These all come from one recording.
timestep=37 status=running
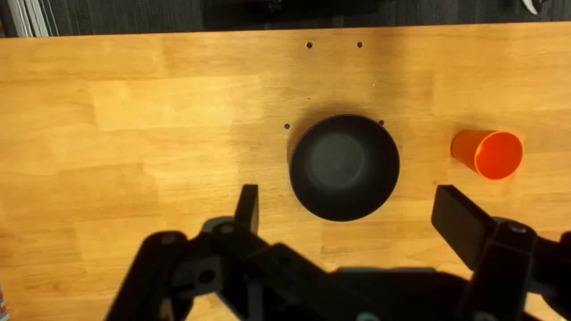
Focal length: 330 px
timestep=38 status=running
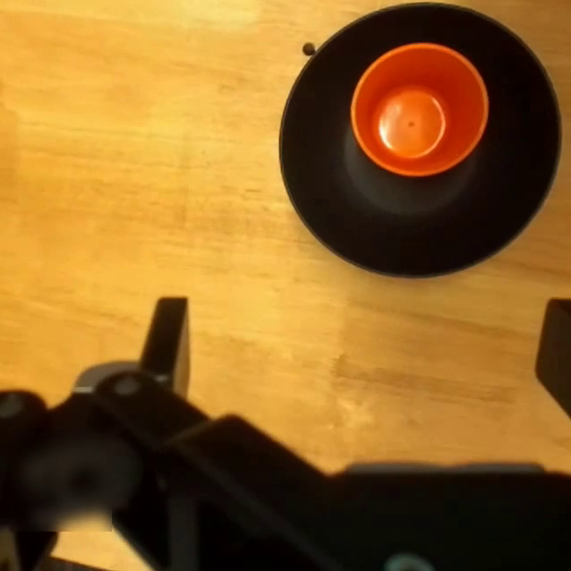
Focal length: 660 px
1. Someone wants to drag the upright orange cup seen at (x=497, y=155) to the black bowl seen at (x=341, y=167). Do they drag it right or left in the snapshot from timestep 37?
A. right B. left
B.
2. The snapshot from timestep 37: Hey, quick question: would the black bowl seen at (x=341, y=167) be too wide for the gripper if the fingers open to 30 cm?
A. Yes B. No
B.
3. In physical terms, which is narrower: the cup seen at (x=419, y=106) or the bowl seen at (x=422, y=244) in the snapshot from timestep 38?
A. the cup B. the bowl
A.
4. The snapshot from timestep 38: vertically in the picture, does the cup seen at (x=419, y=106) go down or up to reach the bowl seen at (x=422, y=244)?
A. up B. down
B.
